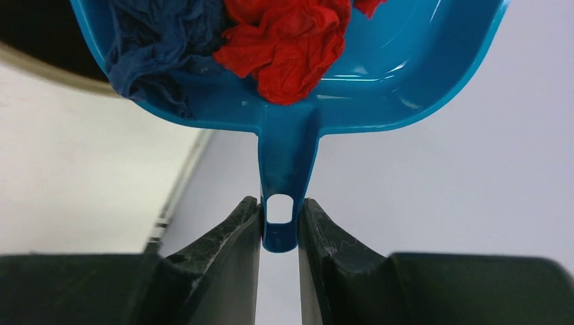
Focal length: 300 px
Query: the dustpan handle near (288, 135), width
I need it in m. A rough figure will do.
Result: 0.02 m
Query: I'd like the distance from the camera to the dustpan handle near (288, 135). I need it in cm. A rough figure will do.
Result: Looks like 11 cm.
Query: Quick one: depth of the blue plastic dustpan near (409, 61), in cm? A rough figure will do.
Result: Depth: 11 cm.
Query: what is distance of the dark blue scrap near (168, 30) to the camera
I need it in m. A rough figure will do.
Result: About 0.09 m from the camera.
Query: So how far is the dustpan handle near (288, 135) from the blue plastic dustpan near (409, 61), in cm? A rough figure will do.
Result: 5 cm
